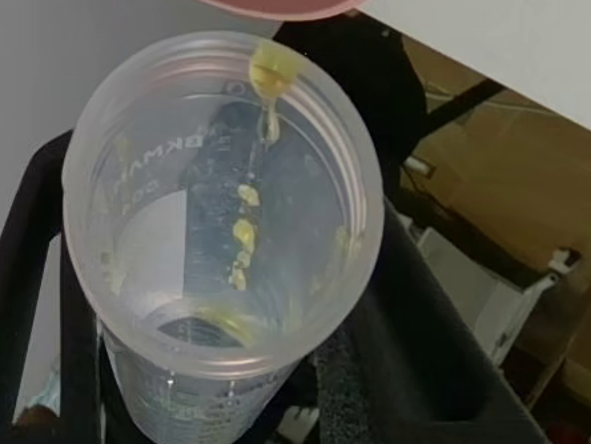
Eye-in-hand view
Input: how about point (x=415, y=12), is it farther than 0.2 metres from the camera
(yes/no)
Output: Yes.
Input: Tell me how far it is between point (x=578, y=316) and point (x=543, y=202). In metres, please. No need to be exact.
Output: 0.5
Input: Of point (x=453, y=150) and point (x=545, y=308), which one is farther from the camera?
Output: point (x=545, y=308)
Input: Tell me: point (x=543, y=202) or point (x=525, y=14), which is nearer the camera?
Output: point (x=525, y=14)
